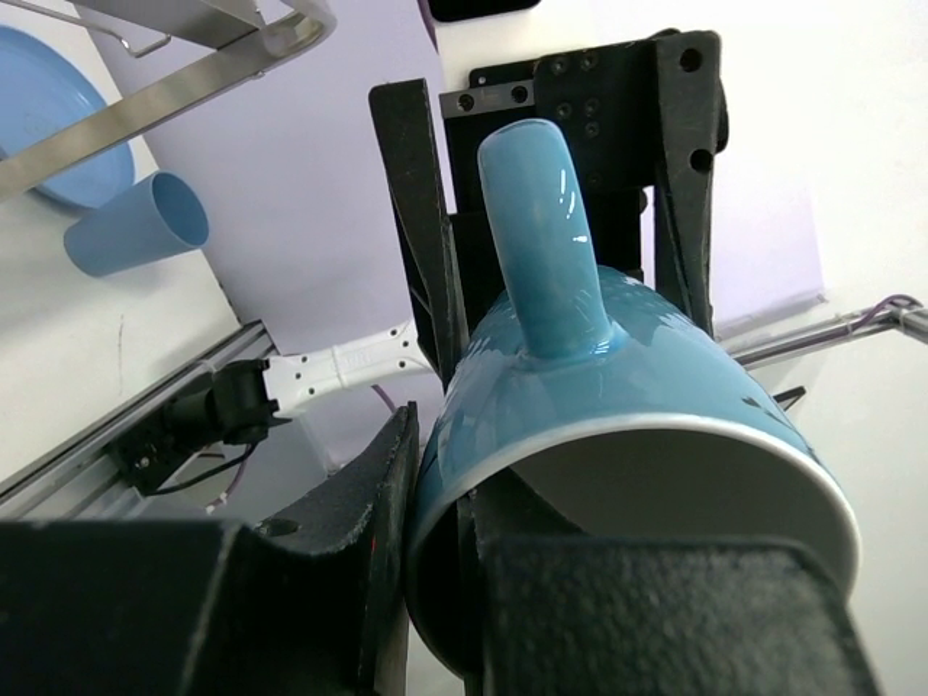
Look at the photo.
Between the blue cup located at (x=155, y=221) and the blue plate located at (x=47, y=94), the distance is 22.8 cm.
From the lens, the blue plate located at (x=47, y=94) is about 62.8 cm away.
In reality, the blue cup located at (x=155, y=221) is 7.4 cm wide.
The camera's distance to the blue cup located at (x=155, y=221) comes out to 56.8 cm.
